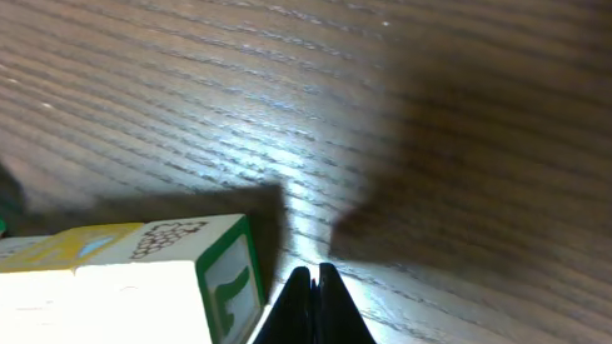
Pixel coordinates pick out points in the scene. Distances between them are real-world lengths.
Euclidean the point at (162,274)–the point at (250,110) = 4 centimeters
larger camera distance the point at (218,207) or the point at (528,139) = the point at (218,207)
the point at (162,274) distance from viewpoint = 8 centimeters
